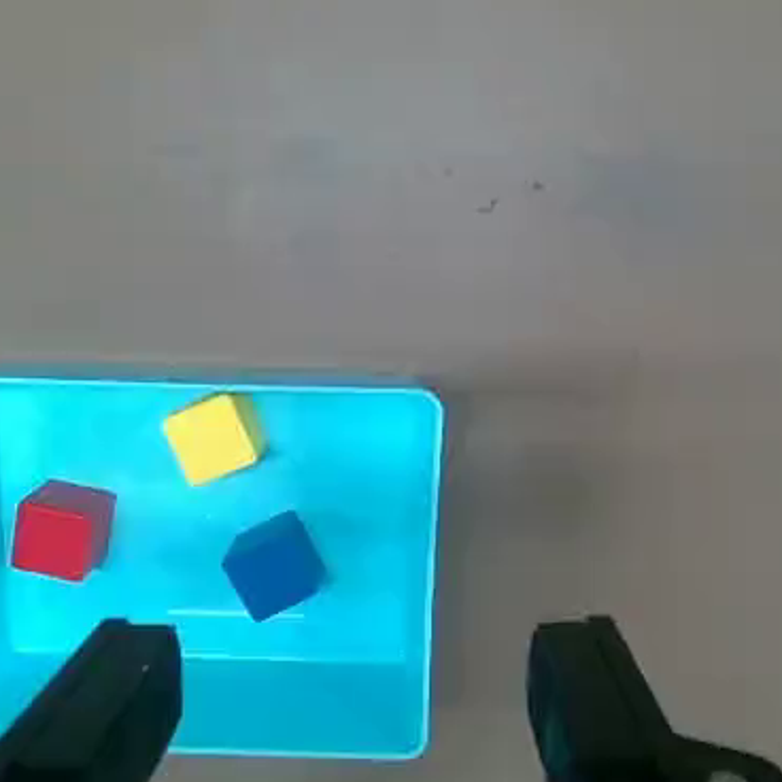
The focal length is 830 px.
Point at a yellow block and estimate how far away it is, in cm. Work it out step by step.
Location: (215, 436)
Endpoints: (175, 452), (256, 420)
Apparent span = √((256 − 175)² + (452 − 420)²) = 87 px
Actual span ≈ 5.5 cm
Distance from the camera = focal length × actual span ÷ apparent span = 830 × 5.5 ÷ 87 = 52.5 cm
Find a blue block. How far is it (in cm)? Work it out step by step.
Location: (275, 570)
Endpoints: (235, 586), (313, 547)
Apparent span = √((313 − 235)² + (586 − 547)²) = 87 px
Actual span ≈ 5.8 cm
Distance from the camera = focal length × actual span ÷ apparent span = 830 × 5.8 ÷ 87 = 55.3 cm
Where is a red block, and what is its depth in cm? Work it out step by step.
Location: (62, 525)
Endpoints: (53, 577), (71, 483)
Apparent span = √((71 − 53)² + (577 − 483)²) = 96 px
Actual span ≈ 6.4 cm
Distance from the camera = focal length × actual span ÷ apparent span = 830 × 6.4 ÷ 96 = 55.3 cm
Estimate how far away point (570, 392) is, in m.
0.584
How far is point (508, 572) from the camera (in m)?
0.607
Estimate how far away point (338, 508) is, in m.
0.593
